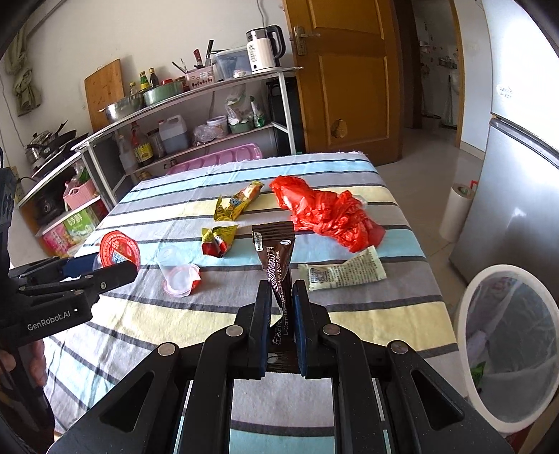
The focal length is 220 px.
Estimate how far the surface at [371, 244] lies from the surface at [417, 170] in the physical scene. In inches, please. Number only. 61.5
Where along the depth axis is the surface at [359, 287], counting from the camera? In inches, please. Number only. 7.4
Is the surface at [371, 244] nearer the camera than the surface at [283, 172] is? Yes
Depth comparison between the surface at [452, 119] and the surface at [417, 170]: which is farther? surface at [452, 119]
The surface at [294, 81] — depth? In inches, please. Number only. 42.3
Please compute the straight-line distance between the surface at [294, 81] and the surface at [452, 119]. In inches, please. Number only. 119.3
Length of the straight line joining the surface at [283, 172] and the surface at [401, 173]? In inches, please. Number only. 51.2
